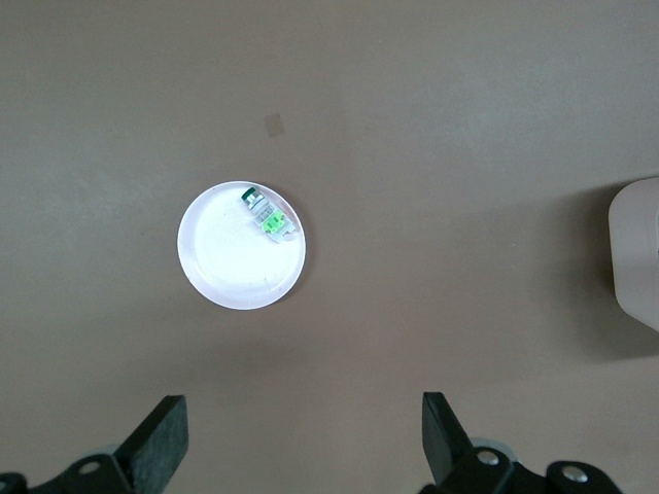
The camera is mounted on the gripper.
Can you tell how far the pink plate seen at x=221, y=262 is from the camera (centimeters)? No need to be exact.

59 centimeters

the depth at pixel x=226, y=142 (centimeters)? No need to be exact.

57 centimeters

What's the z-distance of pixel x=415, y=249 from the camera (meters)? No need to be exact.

0.57 meters

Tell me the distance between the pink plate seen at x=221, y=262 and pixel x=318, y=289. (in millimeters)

148 millimeters

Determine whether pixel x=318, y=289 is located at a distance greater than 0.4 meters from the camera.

yes

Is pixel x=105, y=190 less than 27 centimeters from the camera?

no

